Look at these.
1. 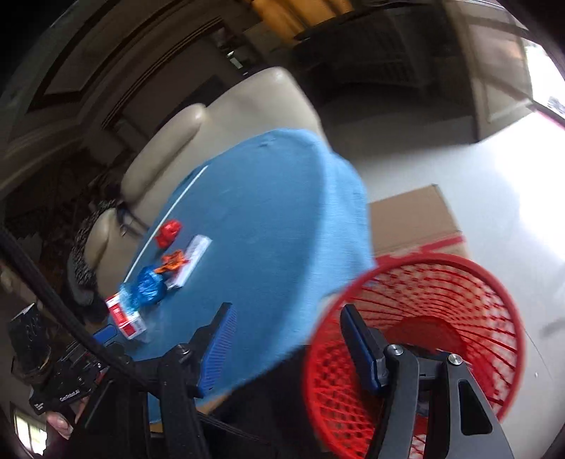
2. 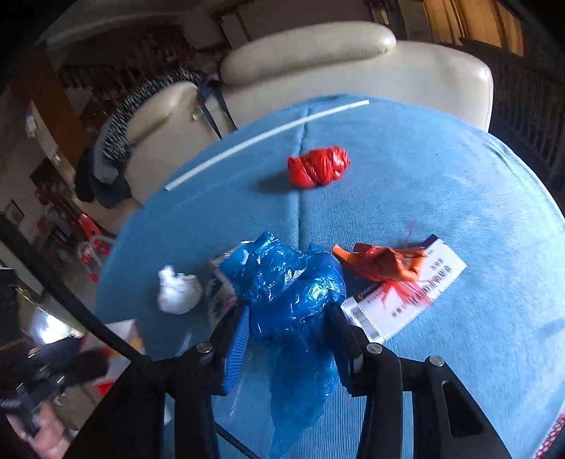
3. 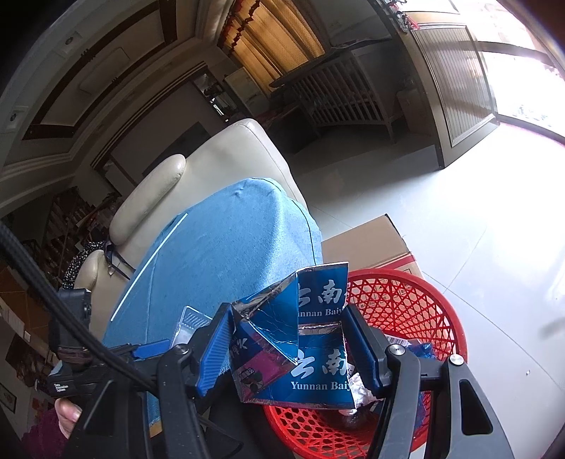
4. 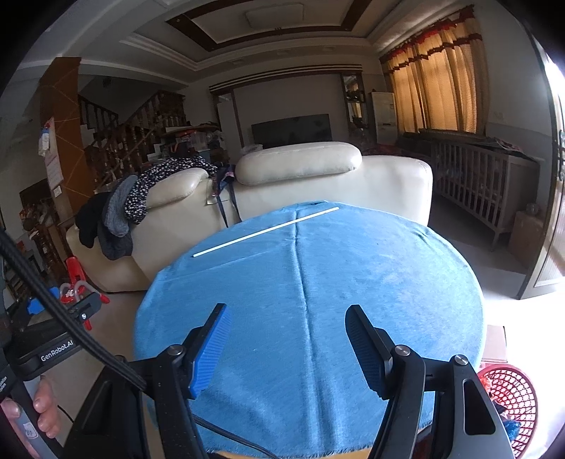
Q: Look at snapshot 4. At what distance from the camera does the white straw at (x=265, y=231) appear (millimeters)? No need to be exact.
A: 751
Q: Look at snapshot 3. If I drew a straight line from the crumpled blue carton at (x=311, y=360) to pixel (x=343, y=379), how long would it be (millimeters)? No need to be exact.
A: 22
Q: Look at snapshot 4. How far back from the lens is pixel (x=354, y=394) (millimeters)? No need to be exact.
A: 245
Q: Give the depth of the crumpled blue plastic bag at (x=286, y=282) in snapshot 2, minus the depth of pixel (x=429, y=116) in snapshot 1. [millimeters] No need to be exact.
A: -966
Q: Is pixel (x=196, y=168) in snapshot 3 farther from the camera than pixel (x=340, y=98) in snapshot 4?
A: Nope
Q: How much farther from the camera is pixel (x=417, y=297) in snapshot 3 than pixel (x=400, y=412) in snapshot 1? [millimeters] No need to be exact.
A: 181
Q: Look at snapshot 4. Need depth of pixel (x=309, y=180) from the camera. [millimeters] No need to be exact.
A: 860
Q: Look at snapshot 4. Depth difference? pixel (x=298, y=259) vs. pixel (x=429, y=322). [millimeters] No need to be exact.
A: 254
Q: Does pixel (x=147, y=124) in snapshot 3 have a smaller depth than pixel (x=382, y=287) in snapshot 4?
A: Nope
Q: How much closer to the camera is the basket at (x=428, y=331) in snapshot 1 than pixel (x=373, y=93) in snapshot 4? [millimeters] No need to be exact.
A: 3123
